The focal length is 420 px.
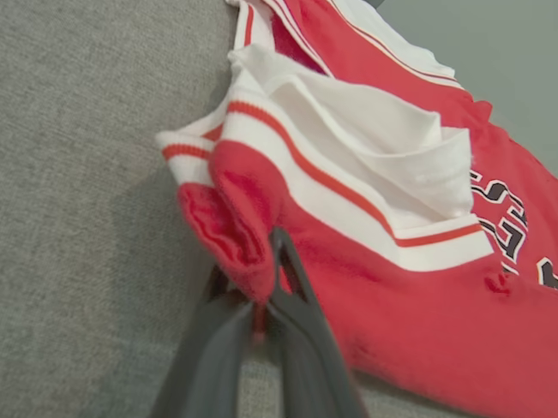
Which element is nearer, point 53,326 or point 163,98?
point 53,326

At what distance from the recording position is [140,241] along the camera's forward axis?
4.47 inches

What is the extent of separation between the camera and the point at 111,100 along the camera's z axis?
0.13m

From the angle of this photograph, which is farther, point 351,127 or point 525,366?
point 525,366

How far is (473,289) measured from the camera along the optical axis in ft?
0.61

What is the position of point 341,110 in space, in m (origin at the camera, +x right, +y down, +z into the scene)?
(0.021, -0.034, 0.146)

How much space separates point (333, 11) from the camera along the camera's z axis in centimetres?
24.4

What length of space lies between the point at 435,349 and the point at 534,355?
0.244 ft

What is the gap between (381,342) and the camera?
0.463 feet

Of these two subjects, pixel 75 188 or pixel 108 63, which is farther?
pixel 108 63

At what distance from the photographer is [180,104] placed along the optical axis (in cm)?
14.5

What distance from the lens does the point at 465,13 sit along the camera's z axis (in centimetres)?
65.3

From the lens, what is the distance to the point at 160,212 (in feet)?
0.40

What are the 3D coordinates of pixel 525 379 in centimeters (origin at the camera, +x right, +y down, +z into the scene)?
(10.7, 7.4, 18.6)

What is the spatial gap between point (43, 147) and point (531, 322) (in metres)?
0.22

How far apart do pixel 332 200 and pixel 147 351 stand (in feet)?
0.23

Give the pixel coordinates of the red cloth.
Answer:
[241, 223]

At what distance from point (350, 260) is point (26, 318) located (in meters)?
0.10
